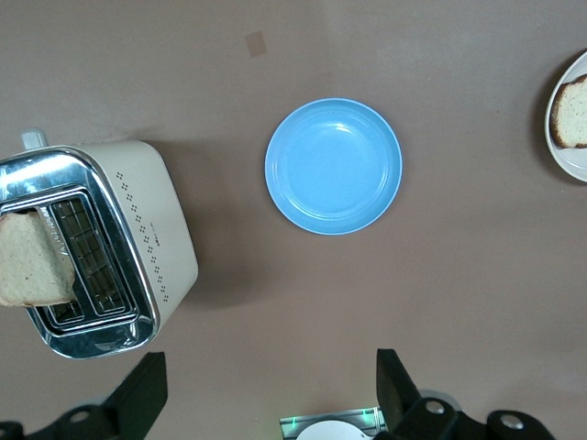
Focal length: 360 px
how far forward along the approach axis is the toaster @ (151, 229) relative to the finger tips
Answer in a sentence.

The gripper's remaining advance to be level with the toaster @ (151, 229) is 277 mm.

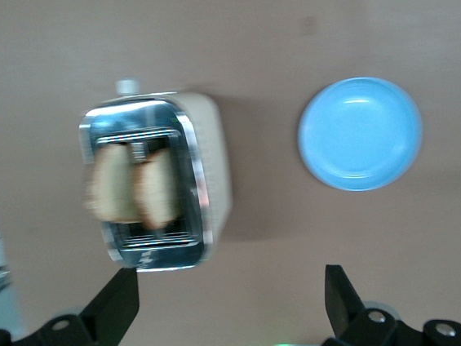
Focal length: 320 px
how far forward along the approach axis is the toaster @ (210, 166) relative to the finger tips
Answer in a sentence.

The gripper's remaining advance to be level with the toaster @ (210, 166) is 301 mm.

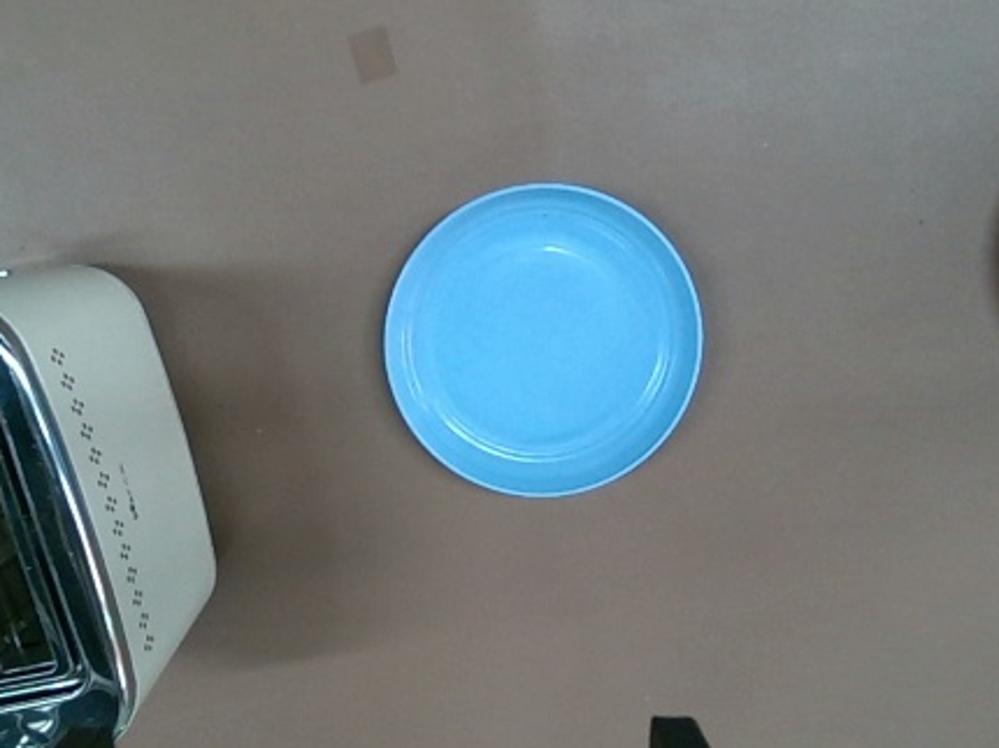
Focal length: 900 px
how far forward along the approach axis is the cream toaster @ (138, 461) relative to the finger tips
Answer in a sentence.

The gripper's remaining advance to be level with the cream toaster @ (138, 461) is 339 mm.

